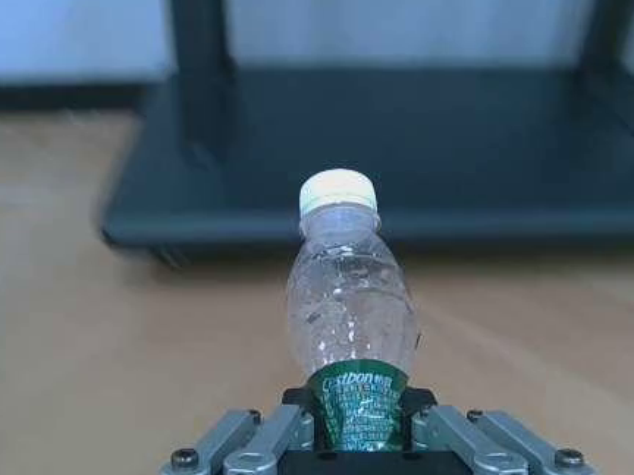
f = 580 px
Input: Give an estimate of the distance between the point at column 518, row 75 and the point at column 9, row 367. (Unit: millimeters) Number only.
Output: 652
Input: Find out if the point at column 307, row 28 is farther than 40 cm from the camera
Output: Yes
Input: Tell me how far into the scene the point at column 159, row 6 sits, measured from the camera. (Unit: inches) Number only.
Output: 30.7
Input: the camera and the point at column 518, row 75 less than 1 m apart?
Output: Yes
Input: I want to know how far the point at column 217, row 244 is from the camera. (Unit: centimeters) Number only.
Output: 50.1
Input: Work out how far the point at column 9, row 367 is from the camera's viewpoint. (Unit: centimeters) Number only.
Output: 43.0
